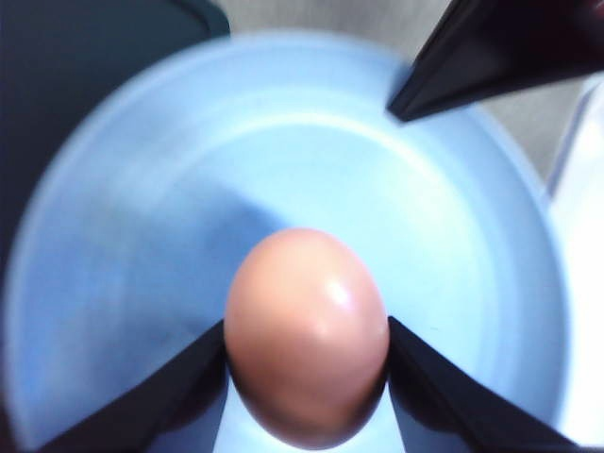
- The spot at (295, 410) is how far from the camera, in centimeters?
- That's 9.1 centimeters.
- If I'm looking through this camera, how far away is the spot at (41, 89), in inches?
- I'd estimate 9.3 inches.
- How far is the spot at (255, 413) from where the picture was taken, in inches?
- Looks like 3.8 inches.
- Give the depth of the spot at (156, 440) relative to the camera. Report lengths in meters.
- Looks like 0.073 meters.
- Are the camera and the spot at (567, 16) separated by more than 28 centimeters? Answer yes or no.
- no
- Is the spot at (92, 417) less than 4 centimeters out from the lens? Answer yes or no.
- no
